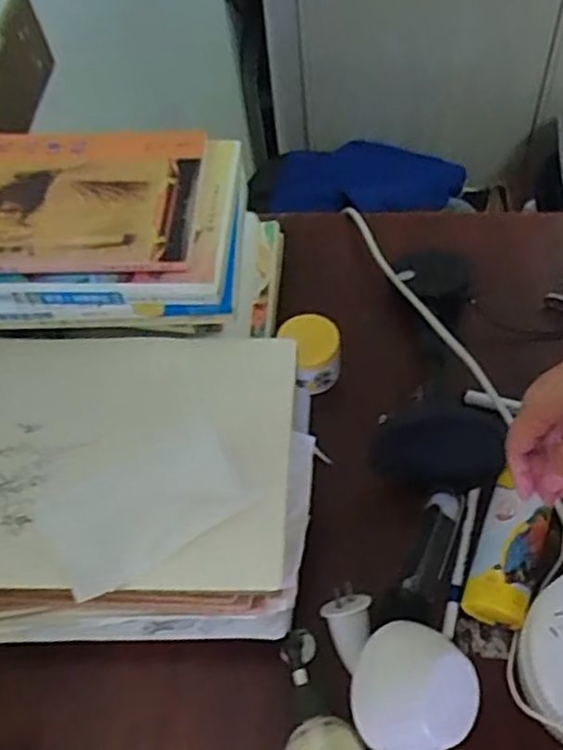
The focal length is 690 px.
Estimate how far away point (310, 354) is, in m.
0.628
